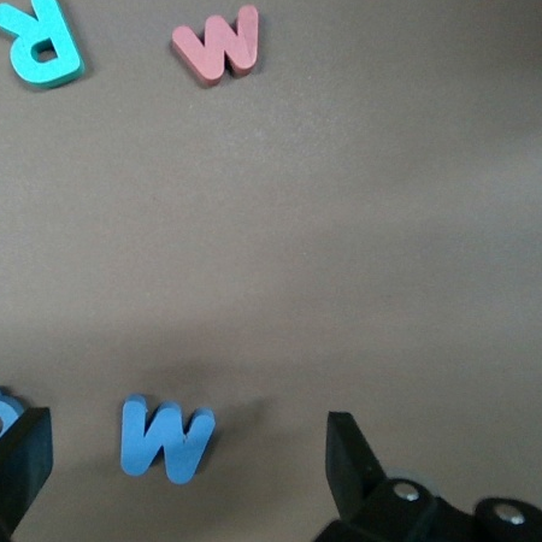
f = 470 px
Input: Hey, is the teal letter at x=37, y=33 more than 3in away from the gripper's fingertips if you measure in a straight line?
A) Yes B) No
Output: A
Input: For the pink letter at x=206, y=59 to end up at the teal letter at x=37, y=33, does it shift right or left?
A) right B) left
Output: B
